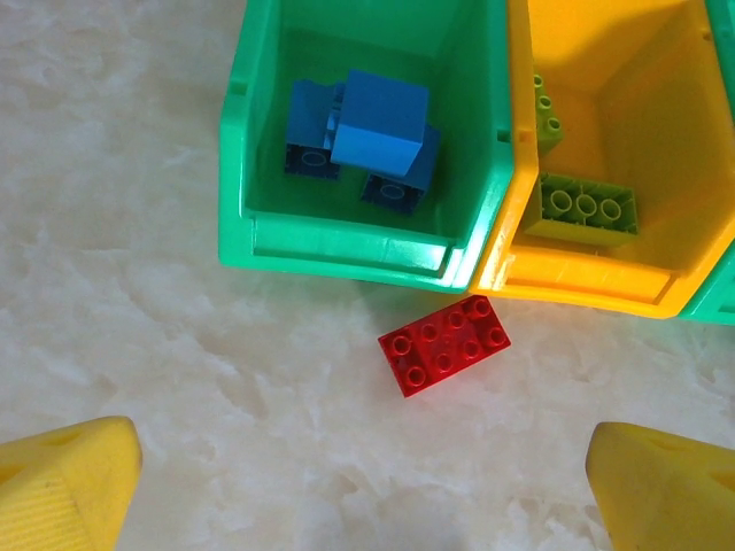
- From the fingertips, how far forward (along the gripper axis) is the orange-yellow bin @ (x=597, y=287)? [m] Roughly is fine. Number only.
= 0.14
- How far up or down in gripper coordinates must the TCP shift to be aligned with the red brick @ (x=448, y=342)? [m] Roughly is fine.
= down by 0.06
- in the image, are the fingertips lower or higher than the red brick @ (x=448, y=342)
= lower
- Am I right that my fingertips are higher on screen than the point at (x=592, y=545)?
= yes
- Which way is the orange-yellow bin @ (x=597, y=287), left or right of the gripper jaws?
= right
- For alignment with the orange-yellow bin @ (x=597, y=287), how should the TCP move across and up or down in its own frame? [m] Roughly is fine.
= right by 0.12, down by 0.03
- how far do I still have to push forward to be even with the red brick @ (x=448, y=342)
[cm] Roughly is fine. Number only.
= 12
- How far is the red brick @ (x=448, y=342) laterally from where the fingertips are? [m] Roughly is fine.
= right by 0.04
